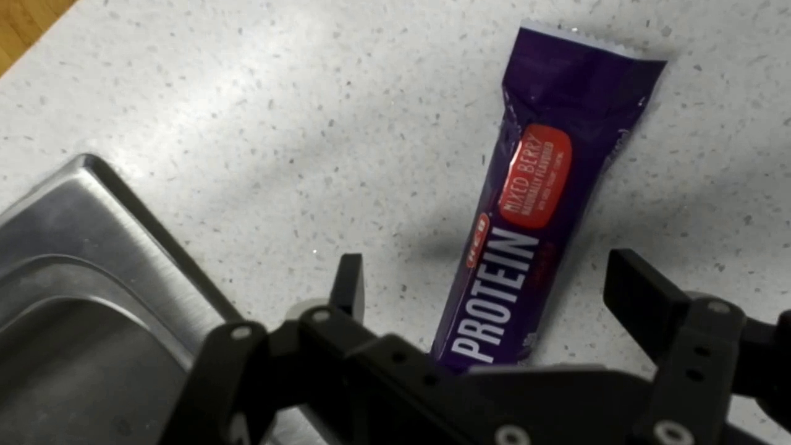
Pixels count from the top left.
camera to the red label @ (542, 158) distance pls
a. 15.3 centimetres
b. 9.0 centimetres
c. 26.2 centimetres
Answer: a.
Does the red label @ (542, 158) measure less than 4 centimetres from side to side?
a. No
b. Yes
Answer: b.
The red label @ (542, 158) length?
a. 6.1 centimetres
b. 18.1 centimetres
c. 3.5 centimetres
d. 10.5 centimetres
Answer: c.
